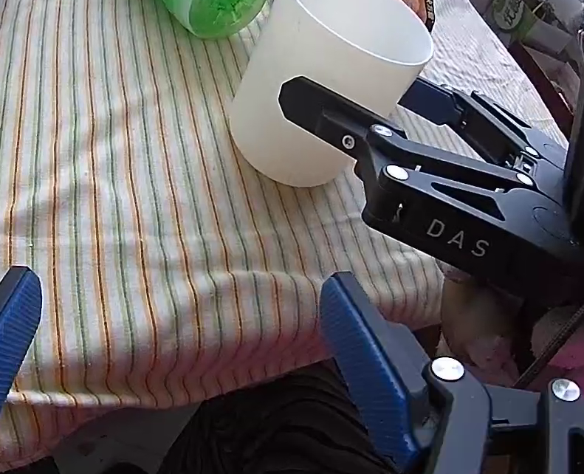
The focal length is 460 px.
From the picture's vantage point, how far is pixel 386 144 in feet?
0.483

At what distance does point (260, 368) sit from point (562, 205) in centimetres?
14.5

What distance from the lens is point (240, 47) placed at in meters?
0.276

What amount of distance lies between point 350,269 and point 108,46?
7.17 inches

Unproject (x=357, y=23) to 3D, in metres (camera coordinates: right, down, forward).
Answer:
(0.038, -0.105, 0.213)

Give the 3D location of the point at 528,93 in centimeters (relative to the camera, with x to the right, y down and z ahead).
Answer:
(28.6, -14.8, 46.5)

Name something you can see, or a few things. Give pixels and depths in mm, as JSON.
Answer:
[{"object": "cup", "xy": [329, 67], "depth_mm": 168}]

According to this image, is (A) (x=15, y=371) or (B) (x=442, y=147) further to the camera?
(B) (x=442, y=147)

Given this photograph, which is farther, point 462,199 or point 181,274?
point 181,274

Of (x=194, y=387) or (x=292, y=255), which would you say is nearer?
(x=194, y=387)

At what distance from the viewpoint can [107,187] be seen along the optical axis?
0.186 metres

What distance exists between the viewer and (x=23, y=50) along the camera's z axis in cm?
20.0

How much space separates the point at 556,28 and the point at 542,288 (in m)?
0.938

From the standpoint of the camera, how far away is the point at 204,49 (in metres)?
0.261

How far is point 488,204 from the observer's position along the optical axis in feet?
0.452

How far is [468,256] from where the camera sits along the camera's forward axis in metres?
0.134

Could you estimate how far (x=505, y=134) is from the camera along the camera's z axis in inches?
7.67

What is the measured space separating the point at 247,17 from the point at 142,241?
16.9 centimetres
